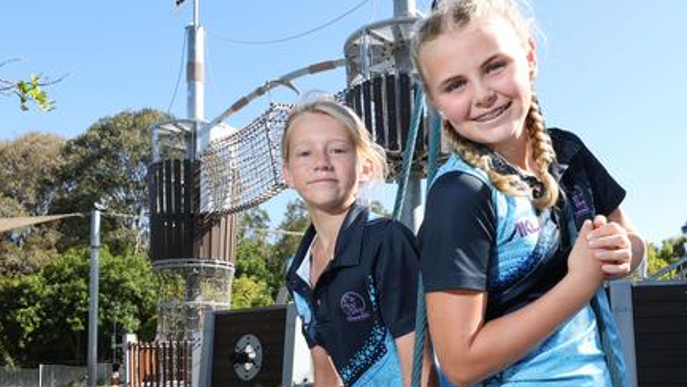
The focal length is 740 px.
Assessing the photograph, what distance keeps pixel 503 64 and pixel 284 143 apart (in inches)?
31.6

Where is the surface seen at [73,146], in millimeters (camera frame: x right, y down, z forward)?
(-15887, -2752, 45149)

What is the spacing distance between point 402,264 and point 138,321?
40.0 metres

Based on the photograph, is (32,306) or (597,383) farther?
(32,306)

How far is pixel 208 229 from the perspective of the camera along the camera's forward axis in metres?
16.6

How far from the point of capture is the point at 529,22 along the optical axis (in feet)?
4.55

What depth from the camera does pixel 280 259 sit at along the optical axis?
4765 centimetres

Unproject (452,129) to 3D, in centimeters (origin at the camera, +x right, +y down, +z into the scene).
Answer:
(20, -12, 134)

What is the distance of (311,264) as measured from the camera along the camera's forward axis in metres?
1.98

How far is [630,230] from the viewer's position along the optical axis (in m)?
1.41

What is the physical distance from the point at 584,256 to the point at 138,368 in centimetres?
1367

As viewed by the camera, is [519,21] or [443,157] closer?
[519,21]

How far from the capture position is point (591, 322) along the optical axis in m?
1.21

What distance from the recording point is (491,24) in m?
1.30

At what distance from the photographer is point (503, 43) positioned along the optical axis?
1.30 meters

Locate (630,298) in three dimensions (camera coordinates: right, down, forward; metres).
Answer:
(2.79, 1.02, 6.92)

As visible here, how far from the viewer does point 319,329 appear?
1.82 metres

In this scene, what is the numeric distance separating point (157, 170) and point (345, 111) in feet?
50.8

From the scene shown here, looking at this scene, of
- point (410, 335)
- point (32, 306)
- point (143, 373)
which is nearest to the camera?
point (410, 335)

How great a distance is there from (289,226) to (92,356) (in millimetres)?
30072

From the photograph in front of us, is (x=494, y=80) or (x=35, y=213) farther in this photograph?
(x=35, y=213)

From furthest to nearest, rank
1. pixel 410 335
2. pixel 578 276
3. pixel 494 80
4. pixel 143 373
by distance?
pixel 143 373, pixel 410 335, pixel 494 80, pixel 578 276

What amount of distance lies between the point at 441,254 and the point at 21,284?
134 feet
